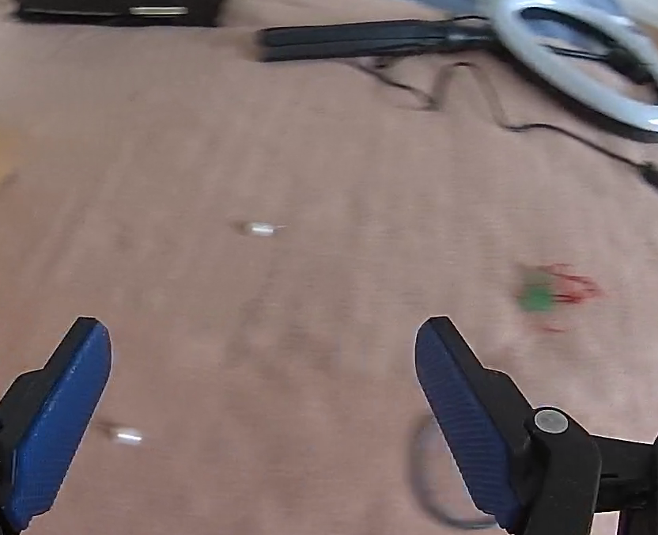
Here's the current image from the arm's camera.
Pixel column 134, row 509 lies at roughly 199 mm from the camera.
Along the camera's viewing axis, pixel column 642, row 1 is 1228 mm out.
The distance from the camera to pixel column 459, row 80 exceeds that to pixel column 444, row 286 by 112 mm.
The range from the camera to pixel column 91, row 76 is 350 mm.
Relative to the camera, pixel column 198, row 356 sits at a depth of 245 mm.
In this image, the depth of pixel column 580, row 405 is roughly 252 mm.
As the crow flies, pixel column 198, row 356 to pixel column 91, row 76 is 265 mm.
